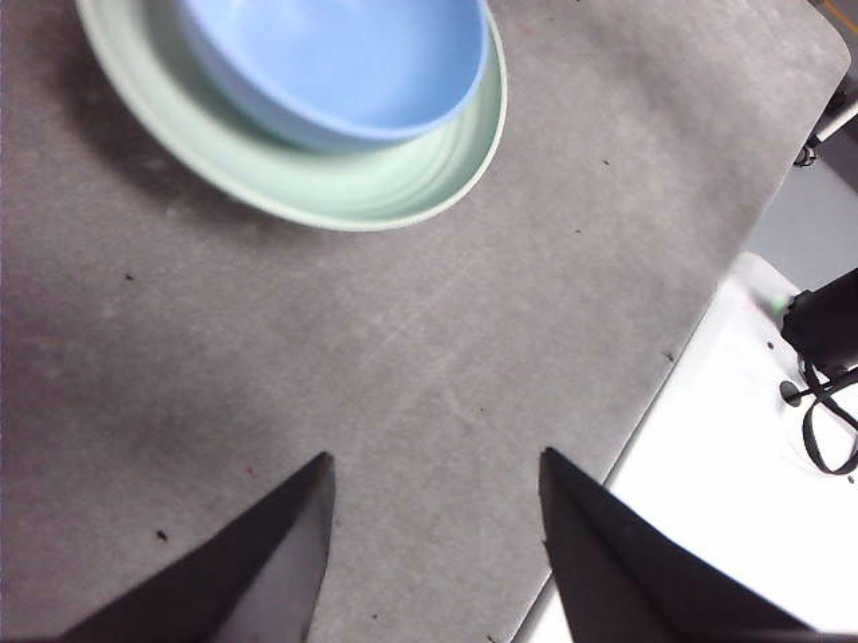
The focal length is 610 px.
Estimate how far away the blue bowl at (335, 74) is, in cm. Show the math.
Real size ≈ 14.4 cm
Edges: (208, 75), (480, 75)
Size in the image = 480 - 208 = 272 px
Depth = focal length × real size / size in the image = 610 × 14.4 / 272 = 32.3 cm
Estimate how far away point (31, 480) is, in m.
0.245
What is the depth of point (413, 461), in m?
0.312
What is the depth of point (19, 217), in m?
0.285
